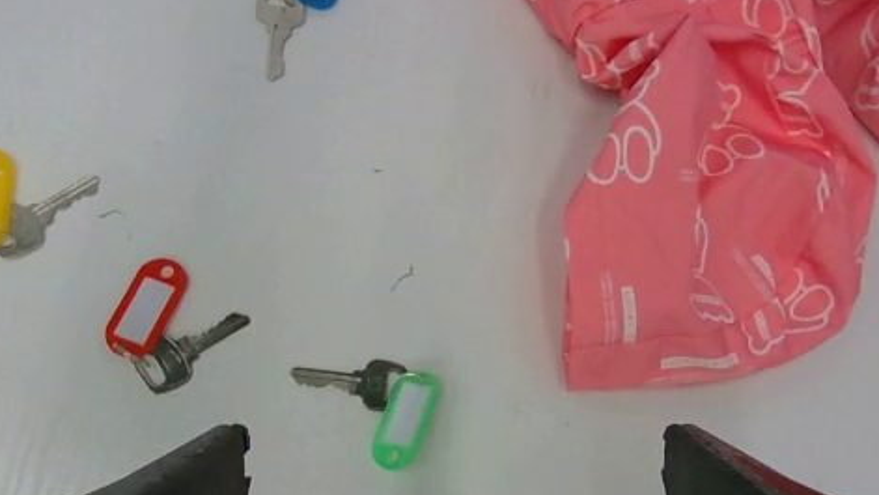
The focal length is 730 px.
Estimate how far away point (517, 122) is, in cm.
39.1
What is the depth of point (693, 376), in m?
0.357
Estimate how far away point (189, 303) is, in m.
0.327
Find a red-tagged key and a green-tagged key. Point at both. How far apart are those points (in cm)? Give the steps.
Red-tagged key: pixel (139, 324), depth ≈ 31.6 cm
Green-tagged key: pixel (413, 404), depth ≈ 32.7 cm
Gap across the image ≈ 12.4 cm
Depth gap = 32.7 − 31.6 = 1.1 cm
Distance = √(gap across the image² + depth gap²) = √(12.4² + 1.1²) = 12.4 cm
